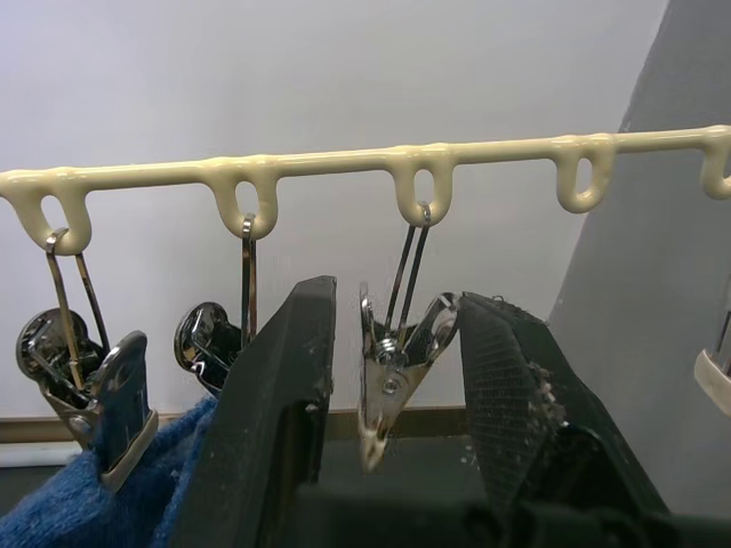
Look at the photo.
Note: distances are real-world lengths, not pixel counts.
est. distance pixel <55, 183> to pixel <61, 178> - 0.1 inches
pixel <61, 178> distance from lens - 6.0 inches
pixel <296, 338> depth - 3.0 inches
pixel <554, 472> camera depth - 2.5 inches
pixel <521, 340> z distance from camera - 3.1 inches
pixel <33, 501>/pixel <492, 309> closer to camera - pixel <492, 309>
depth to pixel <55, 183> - 6.0 inches
